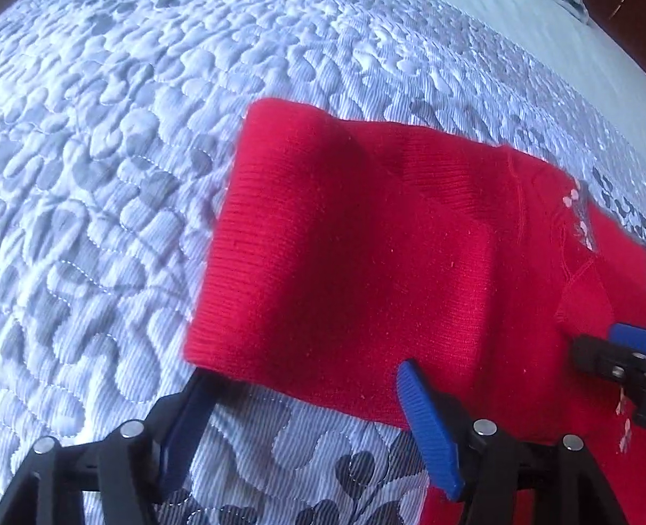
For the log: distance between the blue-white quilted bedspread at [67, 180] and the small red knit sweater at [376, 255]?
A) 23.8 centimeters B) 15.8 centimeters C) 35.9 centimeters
B
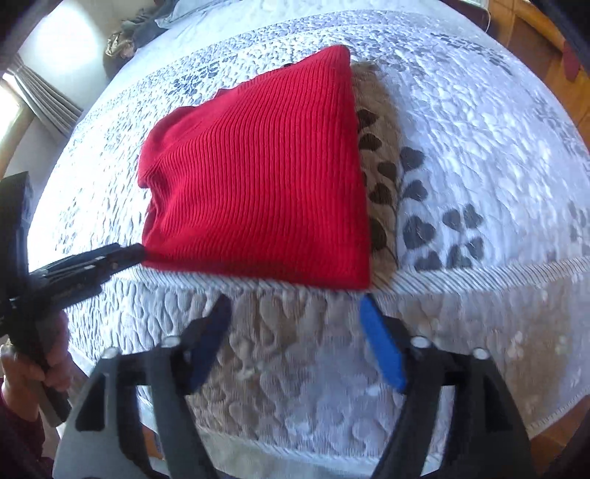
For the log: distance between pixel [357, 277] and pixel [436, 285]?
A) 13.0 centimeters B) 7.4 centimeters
B
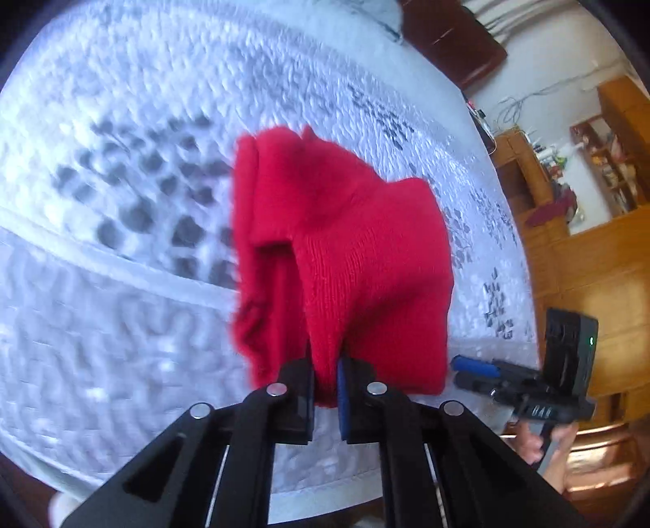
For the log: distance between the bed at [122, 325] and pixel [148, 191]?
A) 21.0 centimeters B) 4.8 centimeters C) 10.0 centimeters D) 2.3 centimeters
C
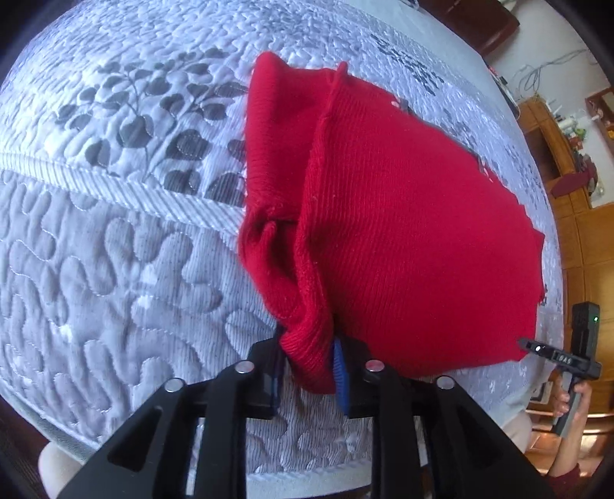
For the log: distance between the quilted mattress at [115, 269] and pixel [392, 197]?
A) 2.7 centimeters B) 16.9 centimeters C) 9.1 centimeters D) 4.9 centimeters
B
